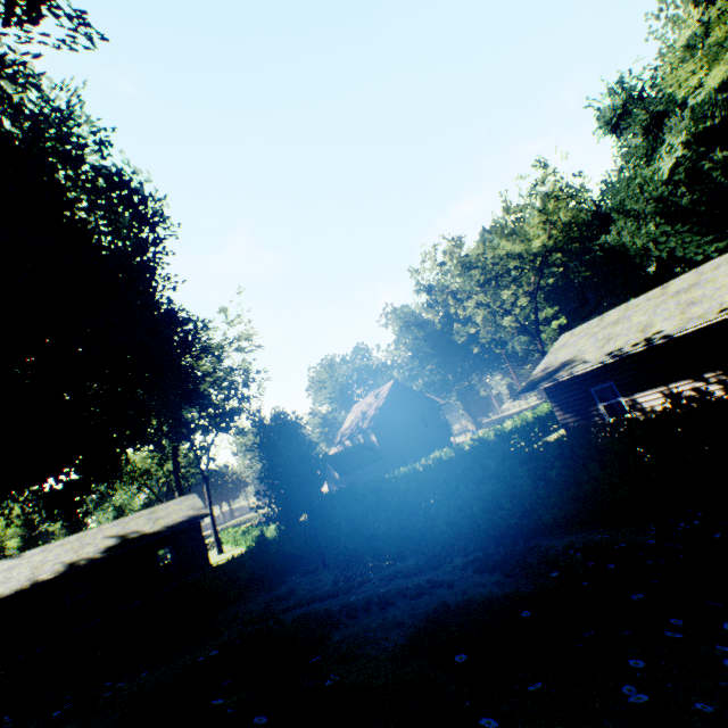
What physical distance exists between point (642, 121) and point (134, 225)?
58657 mm

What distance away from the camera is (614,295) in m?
74.4

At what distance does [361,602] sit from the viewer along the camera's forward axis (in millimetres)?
6074

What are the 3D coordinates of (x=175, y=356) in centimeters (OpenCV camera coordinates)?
(-1058, -42, 2045)

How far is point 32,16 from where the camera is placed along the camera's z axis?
9383 mm

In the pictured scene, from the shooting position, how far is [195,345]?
24406mm

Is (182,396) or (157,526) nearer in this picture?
(182,396)

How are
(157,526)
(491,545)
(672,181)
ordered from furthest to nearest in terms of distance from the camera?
1. (672,181)
2. (157,526)
3. (491,545)

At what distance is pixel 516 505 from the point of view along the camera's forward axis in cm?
931

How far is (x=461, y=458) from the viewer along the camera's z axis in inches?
1135

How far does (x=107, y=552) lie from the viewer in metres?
23.4

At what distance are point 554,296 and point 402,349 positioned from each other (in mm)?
30193

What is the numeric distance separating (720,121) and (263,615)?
194 ft

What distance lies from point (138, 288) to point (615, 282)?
269 feet

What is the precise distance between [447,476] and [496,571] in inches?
266

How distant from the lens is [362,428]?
4241cm

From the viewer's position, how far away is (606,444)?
7.12 meters

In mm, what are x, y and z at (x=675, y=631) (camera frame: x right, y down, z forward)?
(1826, 1572, 2137)

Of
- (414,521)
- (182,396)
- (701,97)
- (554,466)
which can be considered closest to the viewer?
(554,466)

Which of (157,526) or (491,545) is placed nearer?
(491,545)

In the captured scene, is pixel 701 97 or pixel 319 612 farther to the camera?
pixel 701 97

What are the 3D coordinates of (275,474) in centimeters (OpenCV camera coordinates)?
(-441, 555, 1820)

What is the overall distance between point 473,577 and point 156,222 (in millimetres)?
20062
